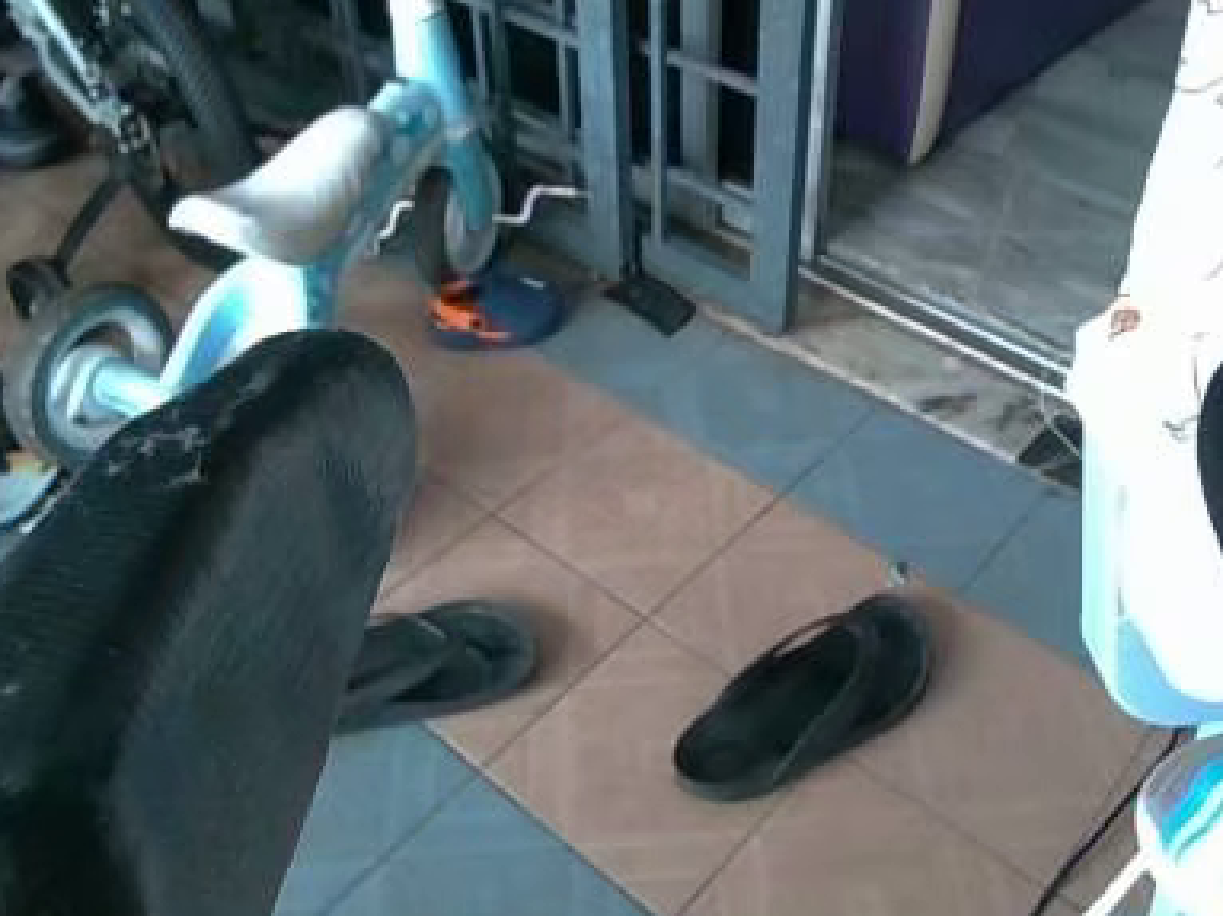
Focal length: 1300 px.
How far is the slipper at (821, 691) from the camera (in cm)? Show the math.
Actual size ≈ 22.2 cm
Endpoints: (678, 768), (926, 636)
Size in pixels = sqrt((926 - 678)^2 + (768 - 636)^2) = 281 px
Depth = focal length * actual size / size in pixels = 1300 * 22.2 / 281 = 102.7 cm
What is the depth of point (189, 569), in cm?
6.7
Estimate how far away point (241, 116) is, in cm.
125.2
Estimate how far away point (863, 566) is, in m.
1.112
